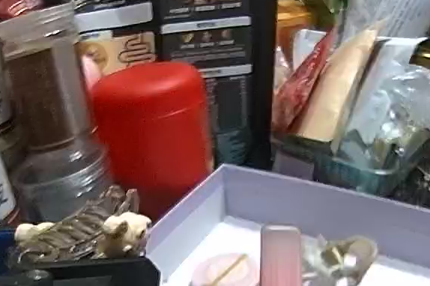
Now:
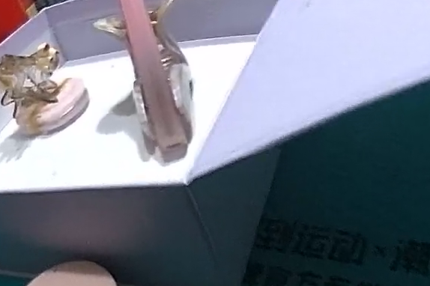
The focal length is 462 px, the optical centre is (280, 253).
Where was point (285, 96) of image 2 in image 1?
out of view
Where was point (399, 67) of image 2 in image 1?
out of view
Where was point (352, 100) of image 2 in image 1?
out of view
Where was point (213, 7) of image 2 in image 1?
[377, 229]
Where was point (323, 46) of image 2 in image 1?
out of view
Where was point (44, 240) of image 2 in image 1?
out of view
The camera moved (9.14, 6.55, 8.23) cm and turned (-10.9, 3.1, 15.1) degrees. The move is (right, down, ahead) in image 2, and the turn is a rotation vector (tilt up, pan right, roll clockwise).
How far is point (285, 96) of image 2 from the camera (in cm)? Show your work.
In image 1: out of view, so can't triangulate
Depth ≈ 11.6 cm
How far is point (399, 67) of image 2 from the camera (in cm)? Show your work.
In image 1: out of view, so can't triangulate
Depth ≈ 9.2 cm
